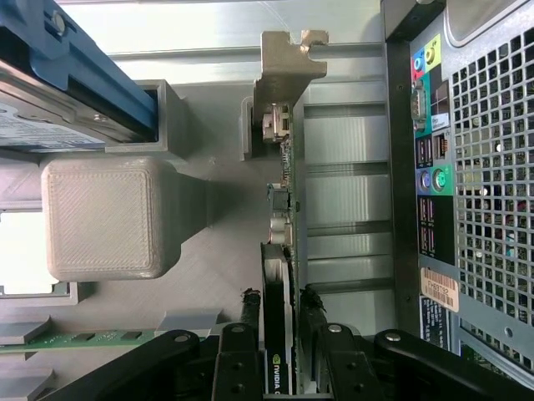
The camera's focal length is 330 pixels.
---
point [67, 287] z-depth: 20 centimeters
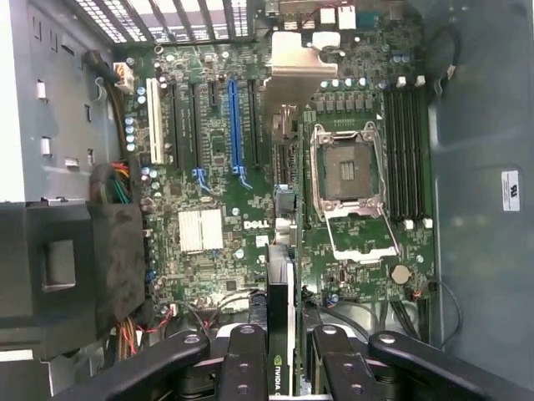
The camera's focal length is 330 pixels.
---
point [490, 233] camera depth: 27 centimeters
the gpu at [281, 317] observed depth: 13 centimeters
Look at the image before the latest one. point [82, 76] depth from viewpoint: 10 centimeters
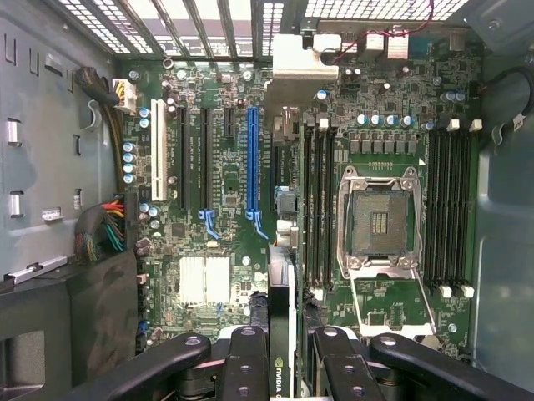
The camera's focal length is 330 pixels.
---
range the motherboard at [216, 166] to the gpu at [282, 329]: 19 centimeters
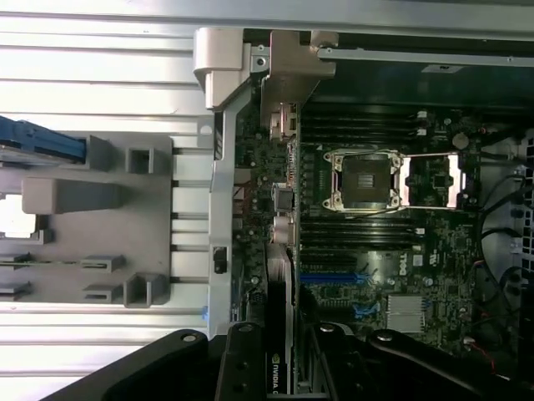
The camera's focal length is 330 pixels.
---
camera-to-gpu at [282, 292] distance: 14 centimeters
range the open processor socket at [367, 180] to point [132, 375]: 35 centimeters
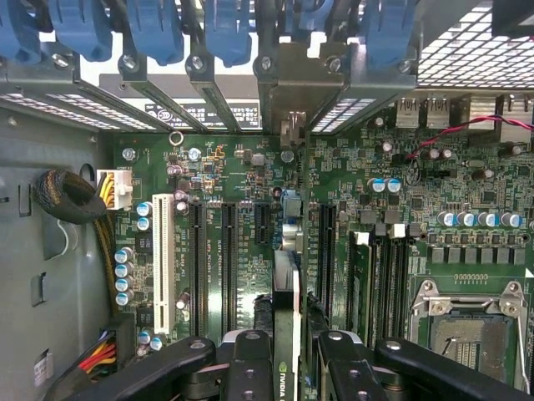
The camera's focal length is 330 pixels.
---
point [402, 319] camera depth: 21 centimeters
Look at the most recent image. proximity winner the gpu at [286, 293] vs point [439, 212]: the gpu at [286, 293]
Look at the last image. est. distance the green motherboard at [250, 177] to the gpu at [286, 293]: 10 centimeters
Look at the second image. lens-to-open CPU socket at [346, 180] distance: 35 centimeters
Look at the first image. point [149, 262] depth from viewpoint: 7 centimeters
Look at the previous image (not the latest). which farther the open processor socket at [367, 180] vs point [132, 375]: the open processor socket at [367, 180]
